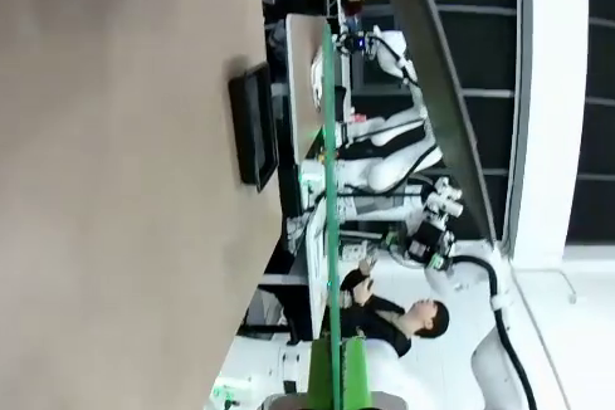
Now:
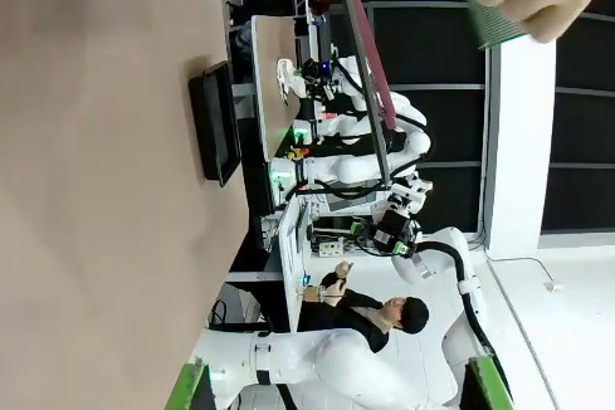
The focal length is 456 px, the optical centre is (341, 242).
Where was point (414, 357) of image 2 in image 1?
[434, 362]
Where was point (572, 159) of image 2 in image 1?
[600, 170]
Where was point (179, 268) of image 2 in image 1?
[213, 277]
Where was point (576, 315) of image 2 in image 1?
[598, 328]
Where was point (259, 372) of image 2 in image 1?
[286, 383]
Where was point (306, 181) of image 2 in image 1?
[335, 185]
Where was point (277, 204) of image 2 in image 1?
[305, 207]
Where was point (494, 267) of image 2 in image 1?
[518, 277]
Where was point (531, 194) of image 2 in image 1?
[557, 204]
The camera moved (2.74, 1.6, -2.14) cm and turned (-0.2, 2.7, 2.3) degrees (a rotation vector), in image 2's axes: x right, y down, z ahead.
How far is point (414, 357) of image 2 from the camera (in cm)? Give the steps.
In image 1: (434, 362)
Lens distortion: small
Without the rotation = (434, 362) rotated by (0.2, -2.7, -2.3) degrees = (416, 356)
Shift in x = 416 - 414 = 2 px, too small to triangulate
Depth ≈ 392.3 cm
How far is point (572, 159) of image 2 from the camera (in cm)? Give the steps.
In image 1: (600, 170)
Lens distortion: too large to triangulate
Depth ≈ 470.6 cm
